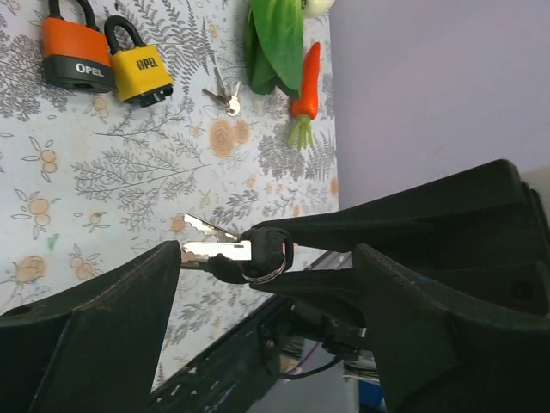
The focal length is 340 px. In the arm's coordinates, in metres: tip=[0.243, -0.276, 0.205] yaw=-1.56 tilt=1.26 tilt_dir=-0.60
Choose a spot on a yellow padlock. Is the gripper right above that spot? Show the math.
Yellow padlock: pixel (142, 77)
Going straight down, the gripper lands at: (257, 249)
Error right in the picture ≈ 0.054 m, after correcting for the viewing angle (in raw pixels, the point is left of the landing spot)
Error up in the picture ≈ 0.126 m
Picture right, in the arm's axes = (cos(yaw), sin(yaw)) = (cos(-1.56), sin(-1.56)) = (0.011, -1.000)
Picture up, in the arm's axes = (-sin(yaw), cos(yaw)) = (1.000, 0.011)
Move = error right · picture right + error up · picture up = 0.054 · (0.011, -1.000) + 0.126 · (1.000, 0.011) = (0.127, -0.053) m
Target = tip + move = (0.243, -0.276) + (0.127, -0.053) = (0.370, -0.329) m
Distance to move = √(0.127² + (-0.053)²) = 0.138 m
Lined up (within 0.02 m)? 0.138 ≥ 0.02, so no
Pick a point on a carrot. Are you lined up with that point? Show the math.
Carrot: pixel (304, 109)
Going straight down, the gripper lands at: (257, 249)
Error right in the picture ≈ 0.345 m
Error up in the picture ≈ 0.179 m
Picture right, in the arm's axes = (cos(yaw), sin(yaw)) = (cos(-1.56), sin(-1.56)) = (0.011, -1.000)
Picture up, in the arm's axes = (-sin(yaw), cos(yaw)) = (1.000, 0.011)
Move = error right · picture right + error up · picture up = 0.345 · (0.011, -1.000) + 0.179 · (1.000, 0.011) = (0.183, -0.343) m
Target = tip + move = (0.243, -0.276) + (0.183, -0.343) = (0.426, -0.619) m
Distance to move = √(0.183² + (-0.343)²) = 0.389 m
Lined up (within 0.02 m)? 0.389 ≥ 0.02, so no
